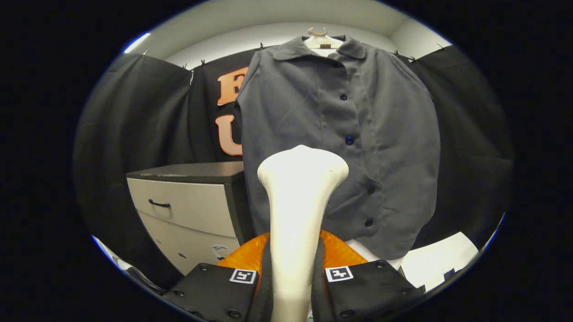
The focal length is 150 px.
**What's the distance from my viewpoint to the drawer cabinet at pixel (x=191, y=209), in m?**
around 0.284 m

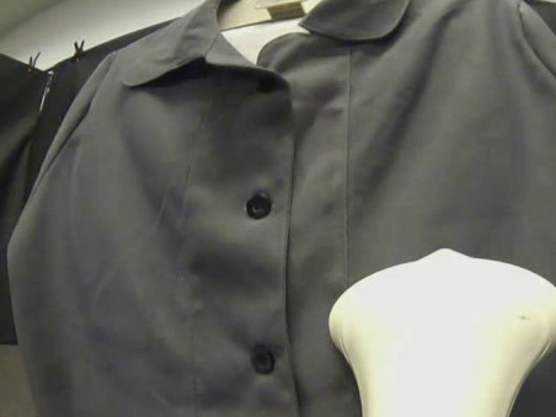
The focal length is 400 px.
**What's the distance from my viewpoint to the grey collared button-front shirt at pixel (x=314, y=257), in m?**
around 0.212 m

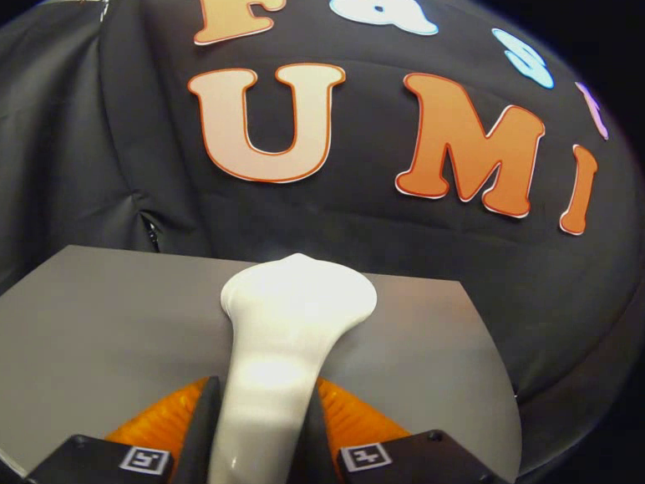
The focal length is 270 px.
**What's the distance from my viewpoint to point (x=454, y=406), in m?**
around 0.130 m

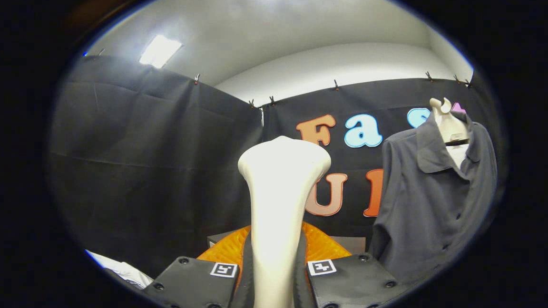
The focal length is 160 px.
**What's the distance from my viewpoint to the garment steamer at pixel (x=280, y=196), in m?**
around 0.116 m

